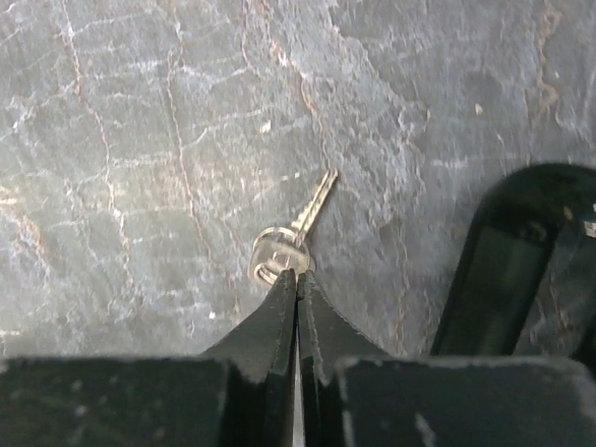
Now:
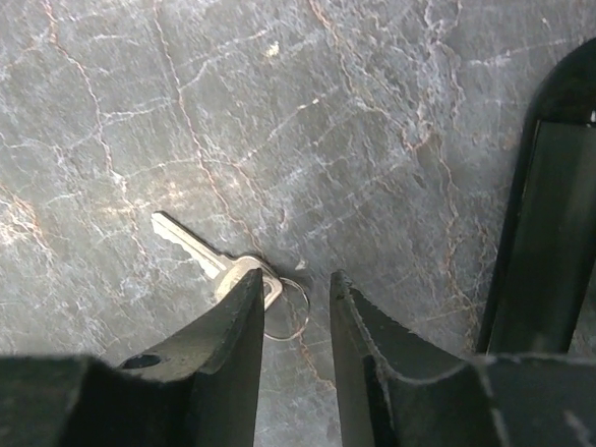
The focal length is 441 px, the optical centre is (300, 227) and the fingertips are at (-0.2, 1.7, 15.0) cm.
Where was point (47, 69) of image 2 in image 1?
[68, 115]
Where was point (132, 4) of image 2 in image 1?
[149, 72]
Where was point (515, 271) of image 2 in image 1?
[451, 338]
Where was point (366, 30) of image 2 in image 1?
[347, 122]
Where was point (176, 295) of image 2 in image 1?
[155, 321]
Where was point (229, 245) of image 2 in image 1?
[208, 285]
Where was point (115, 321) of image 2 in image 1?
[98, 336]
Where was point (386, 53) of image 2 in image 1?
[362, 144]
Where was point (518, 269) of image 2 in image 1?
[454, 337]
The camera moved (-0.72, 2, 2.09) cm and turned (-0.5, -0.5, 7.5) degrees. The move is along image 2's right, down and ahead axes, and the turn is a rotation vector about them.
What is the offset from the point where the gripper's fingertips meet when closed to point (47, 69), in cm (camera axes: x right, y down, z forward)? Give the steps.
Match in image 1: (68, 115)
Lens distortion: small
Without the rotation = (68, 115) rotated by (0.5, 0.5, -7.5) degrees = (60, 142)
Shift in y = 142 - 69 = 73 px
Pixels from centre = 142 - 227 = -85 px
Depth = (focal length * move down - pixels from centre * move ahead) / shift = (441 * 2 - (-85) * 2.09) / 73 = (882 - (-177.65)) / 73 = 1059.65 / 73 = 14.5 cm
Right of the camera = (x - centre x) * depth / focal length = (47 - 300) * 14.5 / 441 = -8.3 cm
Down from the camera = (y - centre y) * depth / focal length = (69 - 227) * 14.5 / 441 = -5.2 cm
Offset = (right, down, depth) - fingertips = (-8.3, -5.2, 14.5) - (-0.2, 1.7, 15.0) = (-8.1, -6.9, -0.5) cm
Between the fingers? no
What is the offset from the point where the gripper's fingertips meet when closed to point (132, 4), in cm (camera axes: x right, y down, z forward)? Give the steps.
Match in image 1: (149, 72)
Lens distortion: small
Without the rotation = (149, 72) rotated by (0.5, 0.5, -7.5) degrees = (134, 89)
Shift in y = 89 - 4 = 85 px
Pixels from centre = 89 - 227 = -138 px
Depth = (focal length * move down - pixels from centre * move ahead) / shift = (441 * 2 - (-138) * 2.09) / 85 = (882 - (-288.42)) / 85 = 1170.42 / 85 = 13.8 cm
Right of the camera = (x - centre x) * depth / focal length = (132 - 300) * 13.8 / 441 = -5.3 cm
Down from the camera = (y - centre y) * depth / focal length = (4 - 227) * 13.8 / 441 = -7.0 cm
Offset = (right, down, depth) - fingertips = (-5.3, -7.0, 13.8) - (-0.2, 1.7, 15.0) = (-5.1, -8.7, -1.2) cm
Between the fingers? no
